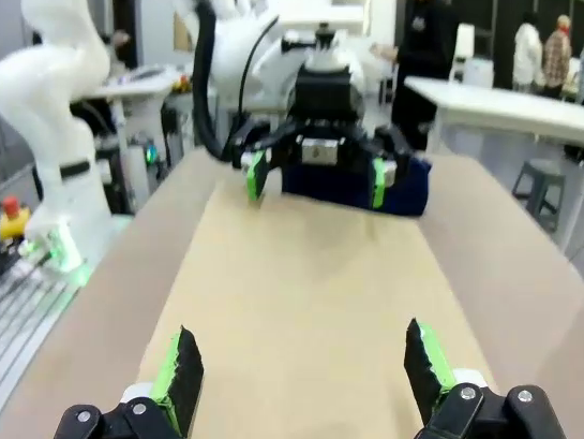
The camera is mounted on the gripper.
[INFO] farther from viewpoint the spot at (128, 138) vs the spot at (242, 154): spot at (128, 138)
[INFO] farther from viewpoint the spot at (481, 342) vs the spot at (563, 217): spot at (563, 217)
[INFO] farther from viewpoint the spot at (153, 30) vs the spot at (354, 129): spot at (153, 30)
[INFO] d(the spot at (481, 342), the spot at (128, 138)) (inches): 90.0
